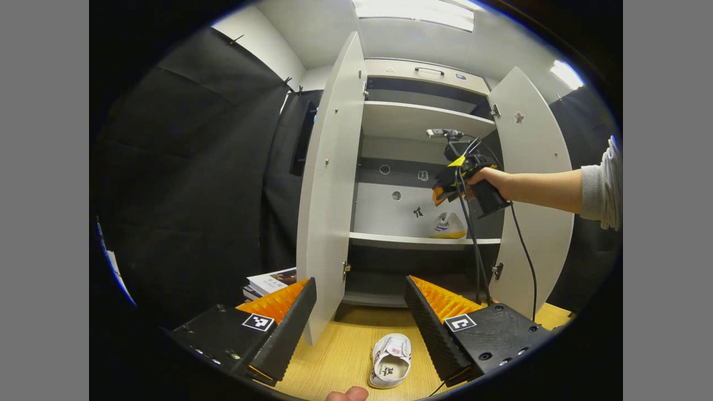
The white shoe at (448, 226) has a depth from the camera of 40.7 cm.
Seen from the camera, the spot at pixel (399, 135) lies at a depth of 64.0 cm.
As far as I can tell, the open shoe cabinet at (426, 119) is 48.3 cm from the camera.
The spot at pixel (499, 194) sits 24.2 cm from the camera.
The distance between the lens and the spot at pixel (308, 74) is 141.2 cm.
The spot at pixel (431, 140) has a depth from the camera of 65.1 cm.
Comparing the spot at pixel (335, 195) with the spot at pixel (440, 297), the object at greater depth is the spot at pixel (335, 195).
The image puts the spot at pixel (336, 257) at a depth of 31.7 cm.
